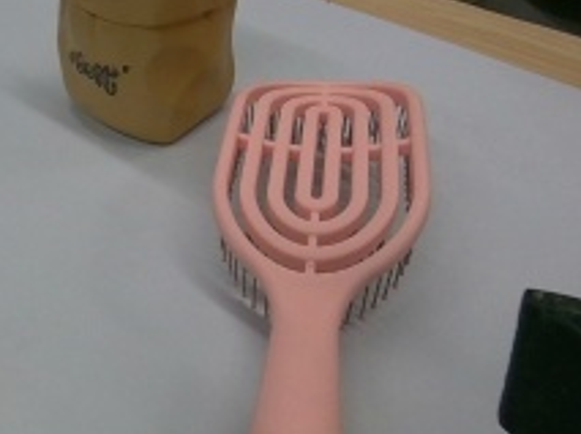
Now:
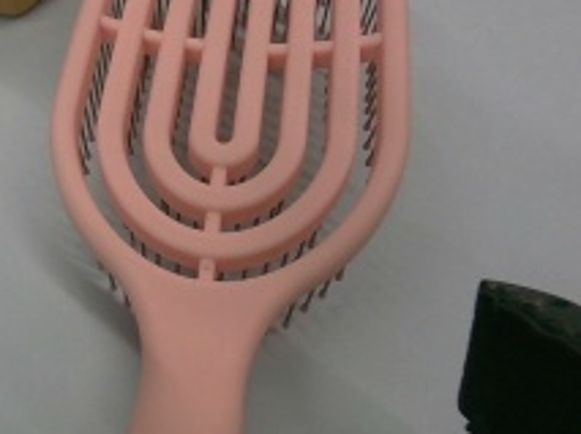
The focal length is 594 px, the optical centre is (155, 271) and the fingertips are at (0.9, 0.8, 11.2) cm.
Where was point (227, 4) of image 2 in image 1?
[313, 127]
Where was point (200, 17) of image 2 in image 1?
[295, 136]
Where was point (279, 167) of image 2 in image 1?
[352, 210]
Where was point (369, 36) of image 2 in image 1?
[403, 139]
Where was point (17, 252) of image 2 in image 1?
[179, 279]
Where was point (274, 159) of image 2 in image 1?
[348, 206]
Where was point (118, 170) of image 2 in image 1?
[254, 213]
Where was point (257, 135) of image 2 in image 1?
[337, 194]
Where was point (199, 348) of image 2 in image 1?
[309, 309]
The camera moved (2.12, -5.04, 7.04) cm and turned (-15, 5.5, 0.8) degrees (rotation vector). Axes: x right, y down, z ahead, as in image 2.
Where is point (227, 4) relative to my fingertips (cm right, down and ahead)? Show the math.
In image 1: (313, 127)
Lens distortion: small
Corrected for the turn = (313, 127) rotated by (15, -5.5, -0.8) degrees = (263, -50)
Shift in y = -50 - 4 = -54 px
Pixels from centre = -50 - 271 = -321 px
Depth = (focal length * move down - pixels from centre * move ahead) / shift = (594 * (-5.04) - (-321) * 7.04) / (-54) = (-2993.76 - (-2259.84)) / (-54) = -733.92 / (-54) = 13.6 cm
Right of the camera = (x - centre x) * depth / focal length = (227 - 155) * 13.6 / 594 = 1.6 cm
Down from the camera = (y - centre y) * depth / focal length = (4 - 271) * 13.6 / 594 = -6.1 cm
From the fingertips = (right, down, depth) - fingertips = (1.6, -6.1, 13.6) - (0.9, 0.8, 11.2) = (0.7, -6.9, 2.4) cm
Is that point where the fingertips would close? no
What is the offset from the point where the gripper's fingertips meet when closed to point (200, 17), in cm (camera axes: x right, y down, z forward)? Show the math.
In image 1: (295, 136)
Lens distortion: small
Corrected for the turn = (295, 136) rotated by (15, -5.5, -0.8) degrees = (244, -40)
Shift in y = -40 - 17 = -57 px
Pixels from centre = -40 - 271 = -311 px
Depth = (focal length * move down - pixels from centre * move ahead) / shift = (594 * (-5.04) - (-311) * 7.04) / (-57) = (-2993.76 - (-2189.44)) / (-57) = -804.32 / (-57) = 14.1 cm
Right of the camera = (x - centre x) * depth / focal length = (200 - 155) * 14.1 / 594 = 1.1 cm
Down from the camera = (y - centre y) * depth / focal length = (17 - 271) * 14.1 / 594 = -6.0 cm
From the fingertips = (right, down, depth) - fingertips = (1.1, -6.0, 14.1) - (0.9, 0.8, 11.2) = (0.2, -6.8, 2.9) cm
Is that point where the fingertips would close? no
